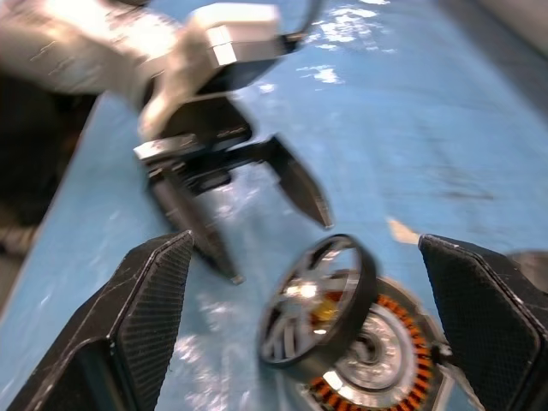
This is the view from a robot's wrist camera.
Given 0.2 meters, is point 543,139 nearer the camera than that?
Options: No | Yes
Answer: No
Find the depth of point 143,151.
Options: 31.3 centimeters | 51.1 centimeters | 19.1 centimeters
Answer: 19.1 centimeters
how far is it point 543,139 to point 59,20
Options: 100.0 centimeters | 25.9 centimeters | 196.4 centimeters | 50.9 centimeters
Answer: 50.9 centimeters
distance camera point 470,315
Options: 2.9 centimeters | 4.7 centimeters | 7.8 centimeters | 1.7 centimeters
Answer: 7.8 centimeters
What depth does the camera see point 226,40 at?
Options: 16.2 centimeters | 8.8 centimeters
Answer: 16.2 centimeters
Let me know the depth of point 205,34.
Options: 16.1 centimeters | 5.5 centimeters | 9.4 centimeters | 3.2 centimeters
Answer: 16.1 centimeters
